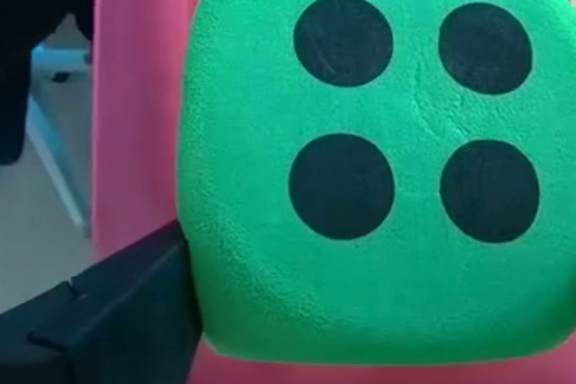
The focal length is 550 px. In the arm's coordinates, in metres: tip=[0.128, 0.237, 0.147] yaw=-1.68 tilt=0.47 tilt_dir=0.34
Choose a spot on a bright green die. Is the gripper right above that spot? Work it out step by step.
Bright green die: pixel (393, 149)
Where the gripper would land: (402, 237)
Offset right in the picture ≈ 0.001 m
Offset up in the picture ≈ 0.016 m
Picture right, in the arm's axes = (cos(yaw), sin(yaw)) = (cos(-1.68), sin(-1.68)) = (-0.109, -0.994)
Picture up, in the arm's axes = (-sin(yaw), cos(yaw)) = (0.994, -0.109)
Move = offset right * picture right + offset up * picture up = 0.001 * (-0.109, -0.994) + 0.016 * (0.994, -0.109) = (0.016, -0.003) m
Goal = tip + move = (0.128, 0.237) + (0.016, -0.003) = (0.144, 0.234) m
Distance to move = sqrt(0.016^2 + (-0.003)^2) = 0.016 m
Lined up (within 0.02 m)? 0.016 < 0.02, so yes
